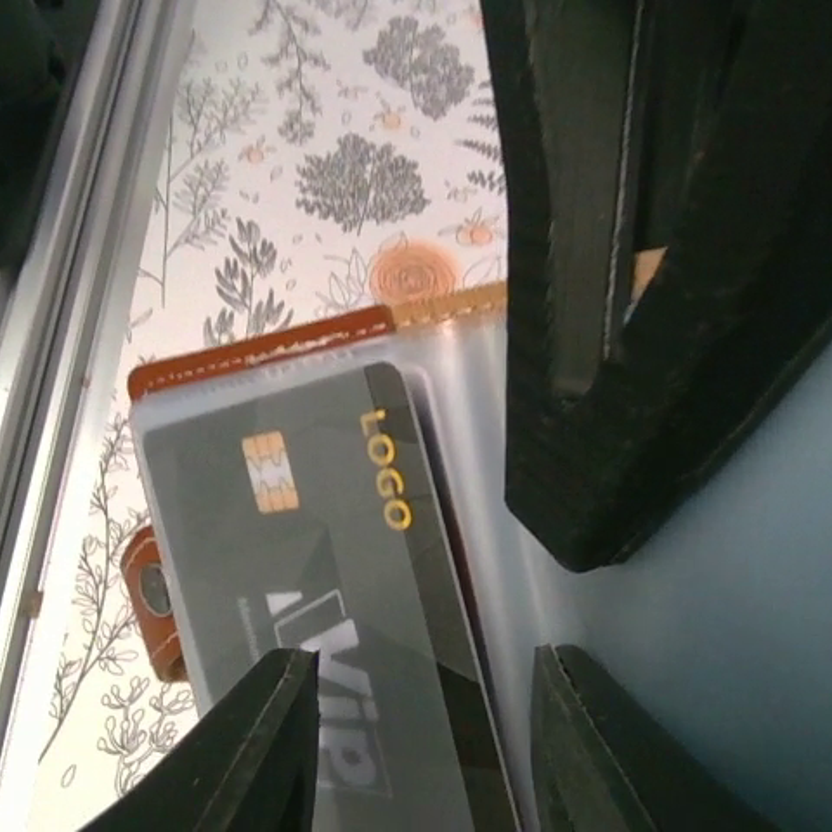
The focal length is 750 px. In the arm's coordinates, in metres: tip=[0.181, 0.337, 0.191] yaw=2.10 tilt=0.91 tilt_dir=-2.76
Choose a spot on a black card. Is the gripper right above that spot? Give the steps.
Black card: pixel (305, 545)
Spot straight below the gripper: (434, 687)
Offset right in the picture ≈ -0.018 m
Offset up in the picture ≈ 0.019 m
Picture right, in the arm's axes = (cos(yaw), sin(yaw)) = (cos(2.10), sin(2.10)) = (-0.505, 0.863)
Picture up, in the arm's axes = (-sin(yaw), cos(yaw)) = (-0.863, -0.505)
Move = offset right · picture right + offset up · picture up = -0.018 · (-0.505, 0.863) + 0.019 · (-0.863, -0.505) = (-0.007, -0.025) m
Goal = tip + move = (0.181, 0.337) + (-0.007, -0.025) = (0.174, 0.312) m
Length of the move = √((-0.007)² + (-0.025)²) = 0.026 m
Lined up (within 0.02 m)? 0.026 ≥ 0.02, so no
